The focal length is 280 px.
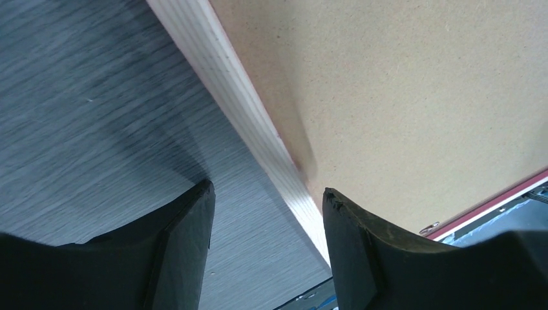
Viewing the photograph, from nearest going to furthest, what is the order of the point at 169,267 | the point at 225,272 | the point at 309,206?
the point at 169,267 → the point at 309,206 → the point at 225,272

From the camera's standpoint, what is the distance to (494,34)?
145mm

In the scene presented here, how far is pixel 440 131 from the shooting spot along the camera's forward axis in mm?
182

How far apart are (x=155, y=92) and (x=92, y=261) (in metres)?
0.07

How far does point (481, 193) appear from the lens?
28.8 centimetres

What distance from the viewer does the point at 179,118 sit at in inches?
4.65

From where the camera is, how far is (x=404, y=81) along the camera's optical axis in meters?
0.14

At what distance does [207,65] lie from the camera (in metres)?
0.10

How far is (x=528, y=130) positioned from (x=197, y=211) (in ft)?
0.91

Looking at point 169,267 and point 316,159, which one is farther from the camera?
point 316,159

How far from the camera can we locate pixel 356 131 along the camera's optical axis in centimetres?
15.2

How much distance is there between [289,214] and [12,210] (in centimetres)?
14.8

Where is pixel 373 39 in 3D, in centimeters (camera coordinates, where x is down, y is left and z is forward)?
(-4.9, -4.2, 11.8)

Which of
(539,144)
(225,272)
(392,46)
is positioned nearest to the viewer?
(392,46)

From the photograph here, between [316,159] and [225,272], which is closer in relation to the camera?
[316,159]

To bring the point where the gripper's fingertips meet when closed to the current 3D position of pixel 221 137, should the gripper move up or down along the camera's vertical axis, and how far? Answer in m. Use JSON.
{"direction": "up", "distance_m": 0.027}

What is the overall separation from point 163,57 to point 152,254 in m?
0.07

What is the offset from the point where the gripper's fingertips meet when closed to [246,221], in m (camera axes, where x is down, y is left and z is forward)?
(0.025, 0.015, 0.035)

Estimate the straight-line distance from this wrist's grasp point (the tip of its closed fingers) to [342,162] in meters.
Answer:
0.05

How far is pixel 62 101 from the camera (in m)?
0.10

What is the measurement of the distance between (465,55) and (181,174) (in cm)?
16.0

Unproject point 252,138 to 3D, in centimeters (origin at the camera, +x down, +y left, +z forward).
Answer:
(-0.8, 0.9, 12.5)

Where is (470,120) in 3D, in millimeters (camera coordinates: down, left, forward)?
(-24, -133, 187)

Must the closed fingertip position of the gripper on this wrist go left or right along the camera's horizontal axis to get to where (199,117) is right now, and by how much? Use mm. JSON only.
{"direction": "left", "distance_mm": 29}

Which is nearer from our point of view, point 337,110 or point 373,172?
point 337,110

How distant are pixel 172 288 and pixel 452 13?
16.1 centimetres

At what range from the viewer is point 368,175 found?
186mm
